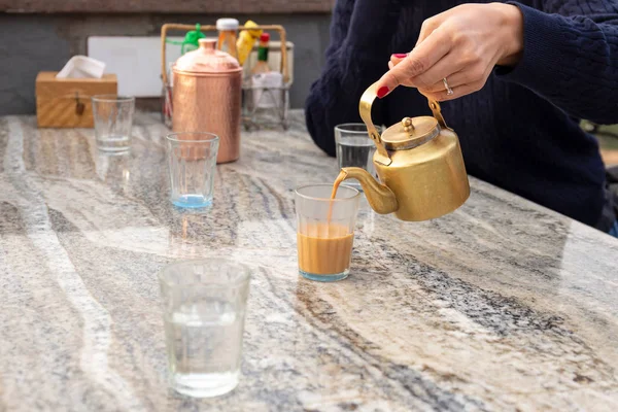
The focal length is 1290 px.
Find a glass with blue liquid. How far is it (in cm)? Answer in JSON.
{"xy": [192, 168], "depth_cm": 151.1}
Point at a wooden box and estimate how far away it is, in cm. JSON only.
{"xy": [69, 99], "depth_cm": 195.2}
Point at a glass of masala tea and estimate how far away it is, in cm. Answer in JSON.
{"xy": [325, 230], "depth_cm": 126.2}
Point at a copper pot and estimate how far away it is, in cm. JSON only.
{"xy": [209, 97], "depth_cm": 171.1}
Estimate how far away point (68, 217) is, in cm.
143.1
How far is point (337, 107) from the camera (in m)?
1.882
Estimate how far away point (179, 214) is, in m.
1.463
